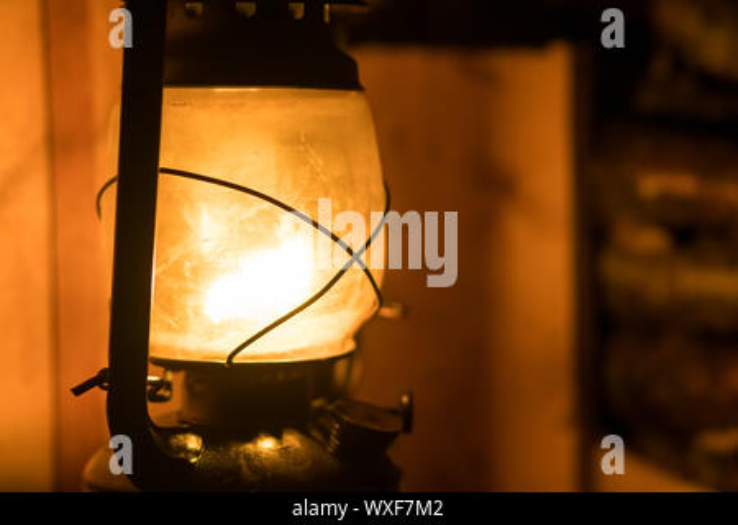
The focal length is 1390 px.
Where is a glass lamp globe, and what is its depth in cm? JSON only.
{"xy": [251, 232], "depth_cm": 55.2}
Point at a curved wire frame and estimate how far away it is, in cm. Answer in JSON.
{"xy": [305, 220], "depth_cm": 54.6}
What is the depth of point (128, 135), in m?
0.524
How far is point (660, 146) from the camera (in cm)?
79.5
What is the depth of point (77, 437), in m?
0.720
